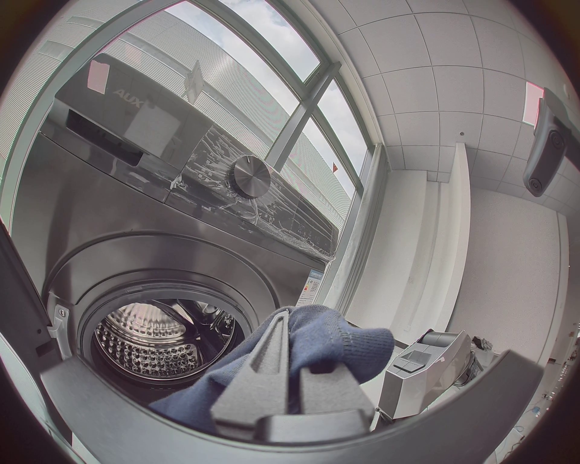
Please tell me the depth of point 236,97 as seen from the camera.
83.1 cm

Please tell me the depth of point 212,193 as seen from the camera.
17.5 cm

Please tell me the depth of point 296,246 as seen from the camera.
29.3 cm

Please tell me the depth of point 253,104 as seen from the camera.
93.3 cm

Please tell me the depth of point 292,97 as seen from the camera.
112.0 cm

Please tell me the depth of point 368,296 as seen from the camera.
213.3 cm

